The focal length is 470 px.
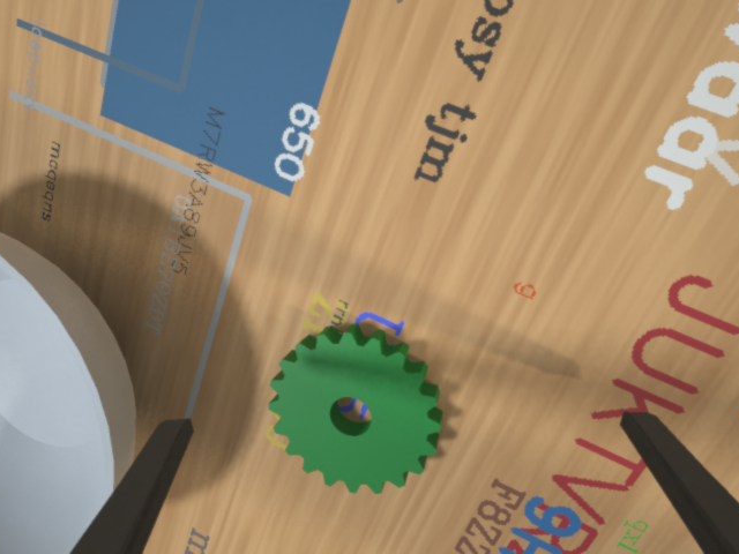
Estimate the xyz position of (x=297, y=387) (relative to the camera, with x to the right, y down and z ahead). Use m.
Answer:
(-0.022, 0.034, 0.144)

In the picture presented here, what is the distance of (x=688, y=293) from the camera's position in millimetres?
118

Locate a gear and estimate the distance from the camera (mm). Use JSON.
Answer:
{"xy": [365, 381], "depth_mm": 138}

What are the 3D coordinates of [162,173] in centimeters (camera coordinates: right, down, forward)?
(-6.5, -3.2, 14.7)

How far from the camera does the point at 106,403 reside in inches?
5.05

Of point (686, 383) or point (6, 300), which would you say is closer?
point (686, 383)

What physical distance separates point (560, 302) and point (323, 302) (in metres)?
0.067

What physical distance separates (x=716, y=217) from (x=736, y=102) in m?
0.026

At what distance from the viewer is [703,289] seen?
11.7 centimetres

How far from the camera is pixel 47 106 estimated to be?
15.1 centimetres

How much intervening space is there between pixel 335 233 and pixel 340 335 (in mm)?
31

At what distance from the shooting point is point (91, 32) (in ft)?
0.463

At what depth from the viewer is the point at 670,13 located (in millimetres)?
105

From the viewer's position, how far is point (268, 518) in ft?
0.560

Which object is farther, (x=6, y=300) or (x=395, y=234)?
(x=6, y=300)

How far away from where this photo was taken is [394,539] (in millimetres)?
159

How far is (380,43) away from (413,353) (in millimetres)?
86
